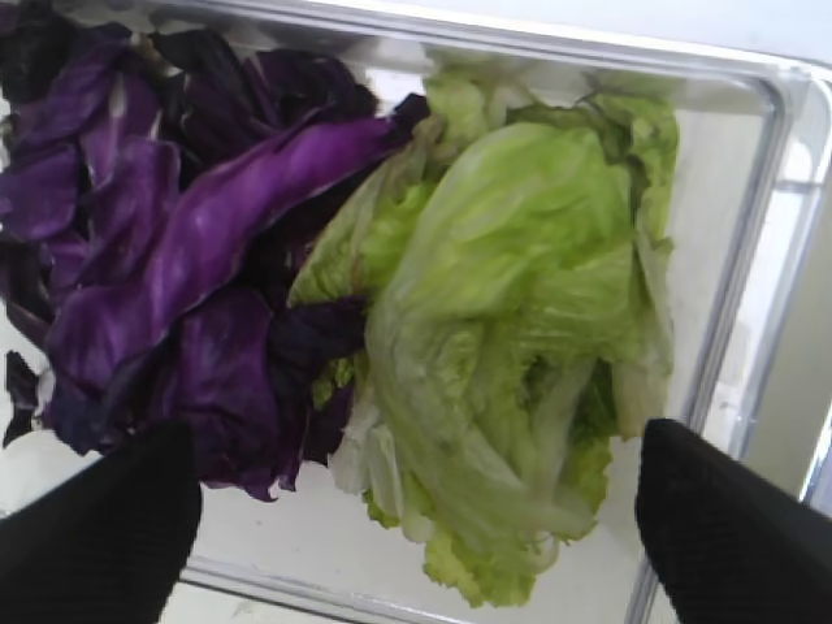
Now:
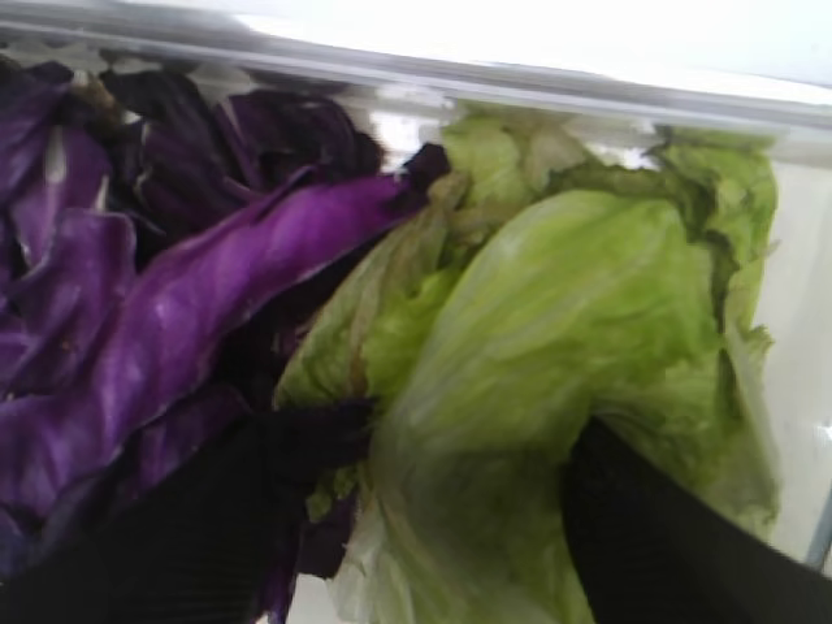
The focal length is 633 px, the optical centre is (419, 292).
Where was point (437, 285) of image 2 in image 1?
[418, 193]
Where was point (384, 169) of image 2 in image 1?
[377, 115]
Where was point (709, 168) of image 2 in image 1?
[625, 109]
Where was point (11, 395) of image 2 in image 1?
[79, 285]
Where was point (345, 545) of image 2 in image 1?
[342, 429]
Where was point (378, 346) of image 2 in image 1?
[373, 242]
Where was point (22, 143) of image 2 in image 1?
[93, 83]
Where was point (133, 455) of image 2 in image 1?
[175, 340]
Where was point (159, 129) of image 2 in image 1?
[197, 79]
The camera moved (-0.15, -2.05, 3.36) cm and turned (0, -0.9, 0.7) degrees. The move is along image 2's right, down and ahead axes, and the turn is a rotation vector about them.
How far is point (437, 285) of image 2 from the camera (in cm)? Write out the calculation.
Match in image 1: (418, 193)
Lens distortion: small
Without the rotation = (418, 193) rotated by (0, 0.9, -0.7) degrees = (427, 193)
Disparity in y = 193 − 285 = -92 px
Pixels from centre = 193 − 292 = -99 px
Depth = (focal length × move down − pixels from centre × move ahead) ÷ disparity = (633 × (-2.05) − (-99) × 3.36) ÷ (-92) = (-1297.65 − (-332.64)) ÷ (-92) = -965.01 ÷ (-92) = 10.5 cm
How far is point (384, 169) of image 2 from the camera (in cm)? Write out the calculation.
Match in image 1: (377, 115)
Lens distortion: small
Without the rotation = (377, 115) rotated by (0, 0.9, -0.7) degrees = (385, 116)
Disparity in y = 116 − 169 = -53 px
Pixels from centre = 116 − 292 = -176 px
Depth = (focal length × move down − pixels from centre × move ahead) ÷ disparity = (633 × (-2.05) − (-176) × 3.36) ÷ (-53) = (-1297.65 − (-591.36)) ÷ (-53) = -706.29 ÷ (-53) = 13.3 cm
